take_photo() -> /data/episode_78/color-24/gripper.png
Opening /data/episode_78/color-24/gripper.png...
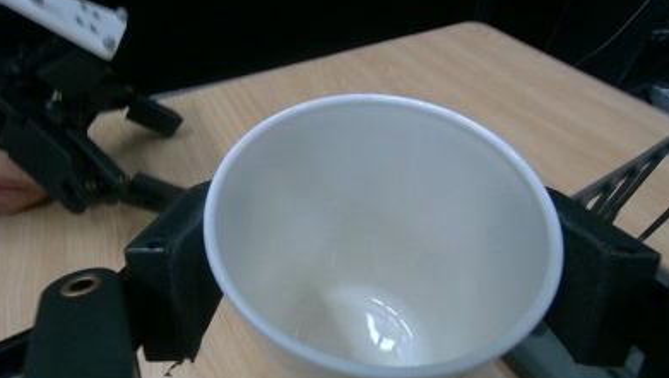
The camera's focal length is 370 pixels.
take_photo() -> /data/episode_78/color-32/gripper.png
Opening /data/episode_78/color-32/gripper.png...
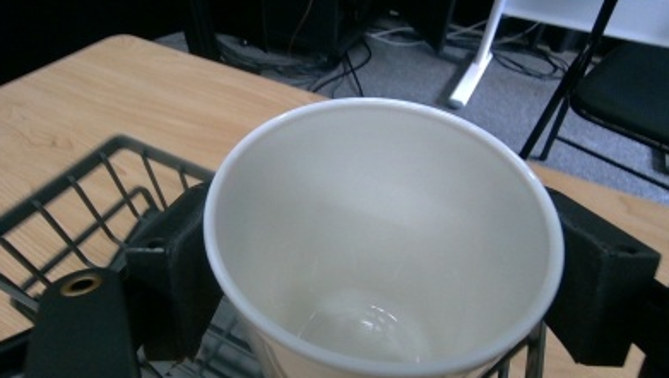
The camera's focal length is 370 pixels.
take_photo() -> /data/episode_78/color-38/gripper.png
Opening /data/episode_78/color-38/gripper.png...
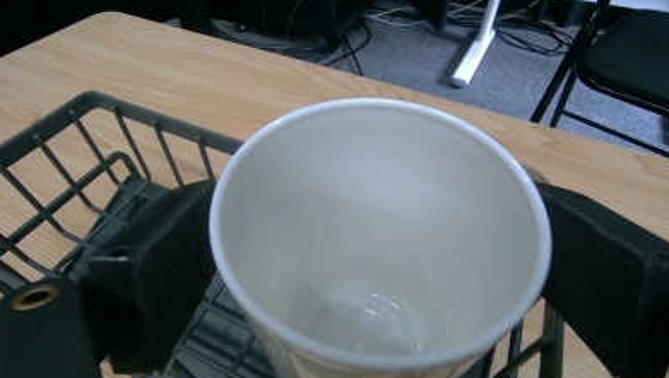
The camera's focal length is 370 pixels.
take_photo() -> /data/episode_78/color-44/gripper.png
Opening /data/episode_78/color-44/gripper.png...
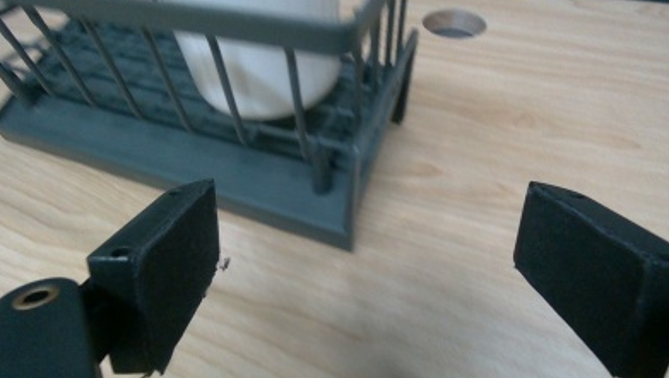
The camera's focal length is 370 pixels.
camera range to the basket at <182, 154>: 18.7 cm
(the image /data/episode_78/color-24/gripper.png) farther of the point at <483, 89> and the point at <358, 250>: The point at <483, 89>
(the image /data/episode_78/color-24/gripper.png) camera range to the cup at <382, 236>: 12.5 cm
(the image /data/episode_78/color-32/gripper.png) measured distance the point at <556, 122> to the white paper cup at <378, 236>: 114.8 cm
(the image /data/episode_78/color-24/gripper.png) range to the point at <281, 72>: 41.1 cm
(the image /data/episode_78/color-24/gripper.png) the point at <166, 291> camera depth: 6.6 cm
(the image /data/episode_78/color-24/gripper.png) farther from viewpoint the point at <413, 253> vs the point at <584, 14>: The point at <584, 14>
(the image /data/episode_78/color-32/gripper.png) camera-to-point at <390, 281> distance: 13.4 cm
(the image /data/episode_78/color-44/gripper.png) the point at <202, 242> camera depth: 8.3 cm
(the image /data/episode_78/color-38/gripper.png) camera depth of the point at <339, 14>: 155.5 cm
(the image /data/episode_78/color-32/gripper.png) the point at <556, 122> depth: 106.5 cm
